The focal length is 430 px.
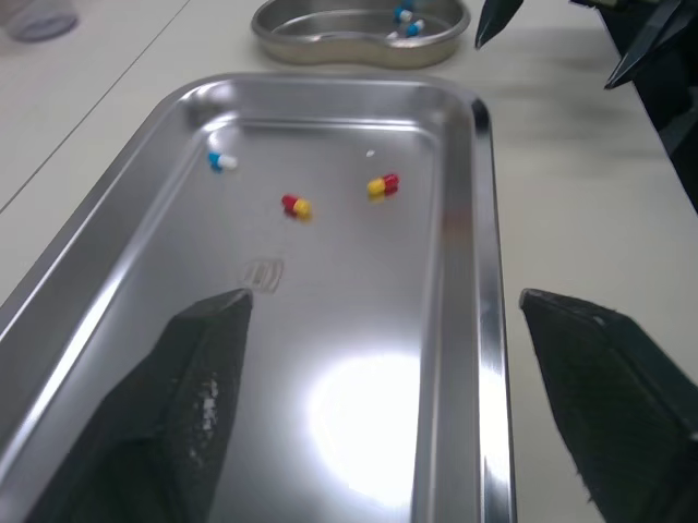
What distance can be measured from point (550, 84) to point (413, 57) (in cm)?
10.0

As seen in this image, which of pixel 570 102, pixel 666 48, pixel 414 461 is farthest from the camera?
pixel 570 102

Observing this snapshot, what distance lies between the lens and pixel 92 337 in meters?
0.20

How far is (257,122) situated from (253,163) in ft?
0.14

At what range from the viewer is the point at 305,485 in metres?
0.16

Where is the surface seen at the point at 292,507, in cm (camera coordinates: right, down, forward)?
(-2.1, 8.7, 15.2)

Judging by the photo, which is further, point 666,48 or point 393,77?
point 393,77

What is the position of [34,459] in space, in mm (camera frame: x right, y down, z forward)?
(-127, 78, 169)

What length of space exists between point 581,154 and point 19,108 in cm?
42.9

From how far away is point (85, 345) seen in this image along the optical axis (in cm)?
20.0

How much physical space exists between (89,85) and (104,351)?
0.912 feet

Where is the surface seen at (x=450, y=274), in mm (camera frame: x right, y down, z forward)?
(46, 5, 202)

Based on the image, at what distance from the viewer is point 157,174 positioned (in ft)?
0.86

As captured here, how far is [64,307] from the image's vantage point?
20.1 cm

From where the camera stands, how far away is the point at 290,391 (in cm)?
17.8

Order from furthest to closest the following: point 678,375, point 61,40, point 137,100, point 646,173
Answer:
point 61,40 > point 137,100 > point 646,173 > point 678,375

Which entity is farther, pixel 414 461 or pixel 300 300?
pixel 300 300

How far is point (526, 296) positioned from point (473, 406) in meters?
0.06

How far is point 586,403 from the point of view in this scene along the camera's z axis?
0.244 ft

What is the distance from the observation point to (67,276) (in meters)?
0.20

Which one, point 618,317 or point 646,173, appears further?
point 646,173

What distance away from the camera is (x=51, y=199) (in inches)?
10.83

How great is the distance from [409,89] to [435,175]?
64 millimetres
